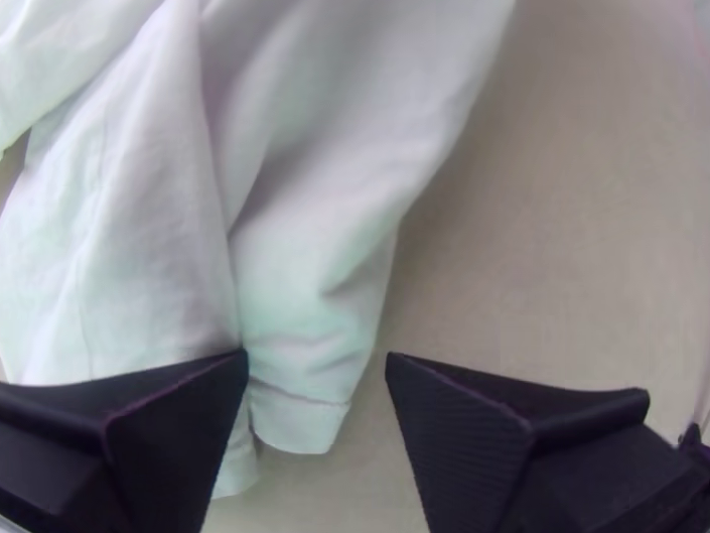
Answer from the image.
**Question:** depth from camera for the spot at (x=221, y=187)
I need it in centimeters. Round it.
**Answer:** The camera is 10 cm from the spot at (x=221, y=187).

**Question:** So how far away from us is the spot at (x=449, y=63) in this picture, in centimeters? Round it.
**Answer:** The spot at (x=449, y=63) sits about 10 cm away.

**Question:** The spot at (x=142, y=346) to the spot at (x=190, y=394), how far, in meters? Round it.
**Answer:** They're about 0.04 m apart.

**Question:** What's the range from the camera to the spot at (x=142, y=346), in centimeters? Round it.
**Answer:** Maybe 9 cm.

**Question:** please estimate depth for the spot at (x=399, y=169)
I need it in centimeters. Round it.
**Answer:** Around 10 cm.

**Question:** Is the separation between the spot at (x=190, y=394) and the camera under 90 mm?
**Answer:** yes

